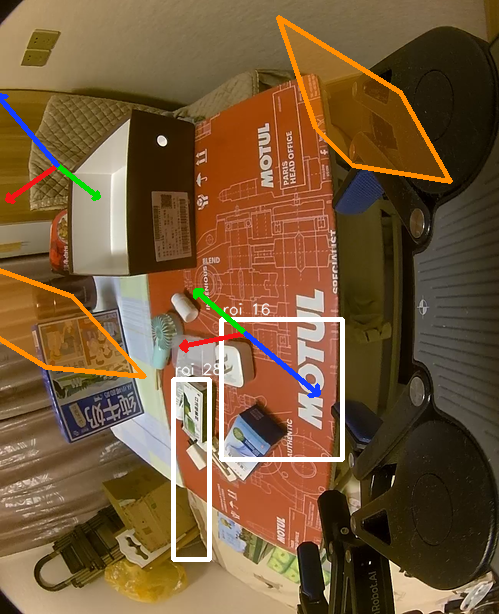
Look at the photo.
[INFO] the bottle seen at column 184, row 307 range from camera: 44 cm
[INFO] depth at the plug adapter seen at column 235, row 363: 38 cm
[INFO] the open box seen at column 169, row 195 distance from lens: 38 cm
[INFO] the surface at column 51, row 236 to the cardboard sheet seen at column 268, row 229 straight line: 67 cm
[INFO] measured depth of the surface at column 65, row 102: 58 cm
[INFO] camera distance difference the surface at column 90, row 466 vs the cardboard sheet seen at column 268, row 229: 113 cm
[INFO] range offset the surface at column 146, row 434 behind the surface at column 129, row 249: 35 cm
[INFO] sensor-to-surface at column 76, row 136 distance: 65 cm
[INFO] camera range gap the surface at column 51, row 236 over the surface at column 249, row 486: 16 cm
